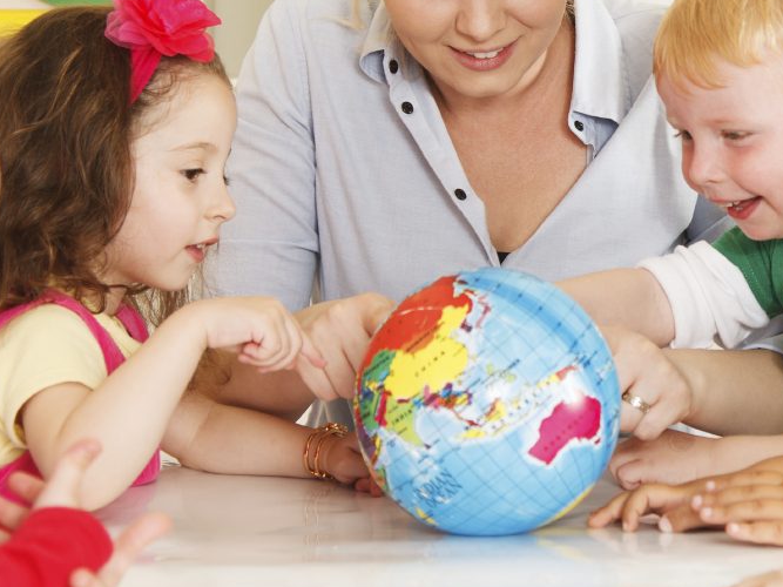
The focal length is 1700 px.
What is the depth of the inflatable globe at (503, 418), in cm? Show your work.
Edges: (354, 404), (620, 404)
Real size ≈ 20.8 cm
Size in pixels = 620 - 354 = 266 px
Depth = focal length · real size / size in pixels = 1700 · 20.8 / 266 = 132.9 cm
